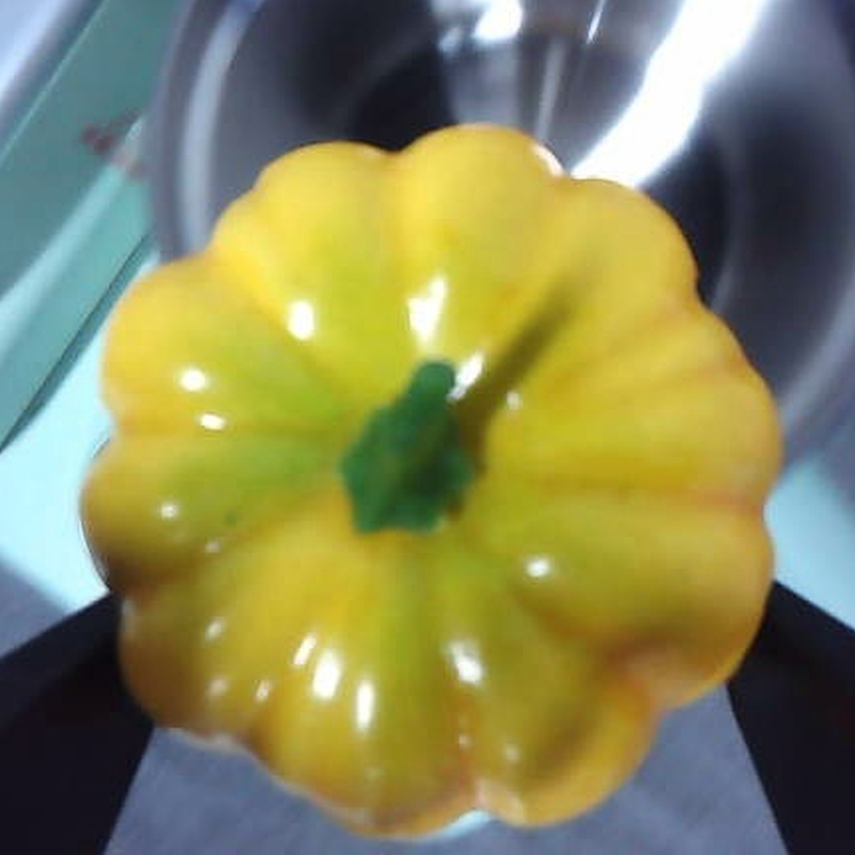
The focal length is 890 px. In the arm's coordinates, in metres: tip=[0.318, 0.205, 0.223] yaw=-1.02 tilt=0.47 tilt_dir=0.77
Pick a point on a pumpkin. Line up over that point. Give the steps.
Pumpkin: at (430, 468)
Where the gripper would land: (450, 590)
Offset right in the picture: about 0.001 m
Offset up in the picture: about 0.017 m
Picture right, in the arm's axes = (cos(yaw), sin(yaw)) = (cos(-1.02), sin(-1.02)) = (0.523, -0.852)
Picture up, in the arm's axes = (-sin(yaw), cos(yaw)) = (0.852, 0.523)
Move = offset right * picture right + offset up * picture up = 0.001 * (0.523, -0.852) + 0.017 * (0.852, 0.523) = (0.015, 0.008) m
Goal = tip + move = (0.318, 0.205) + (0.015, 0.008) = (0.333, 0.213) m
Length of the move = sqrt(0.015^2 + 0.008^2) = 0.017 m
Lined up to begin with (within 0.02 m)? 0.017 < 0.02, so yes
